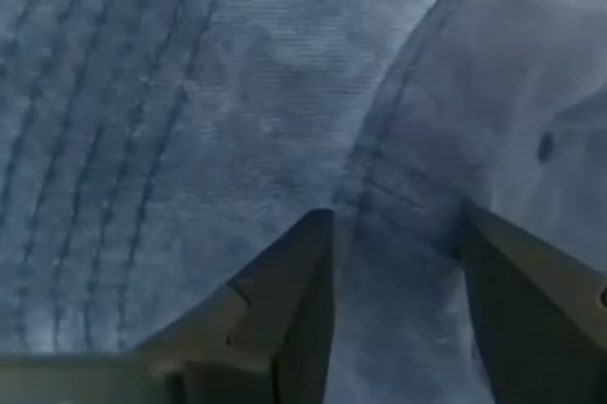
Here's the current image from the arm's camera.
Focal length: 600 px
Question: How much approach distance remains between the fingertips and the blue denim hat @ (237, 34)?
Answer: 0.5 in from the fingertips.

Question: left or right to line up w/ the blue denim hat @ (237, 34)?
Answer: I'm going with left.

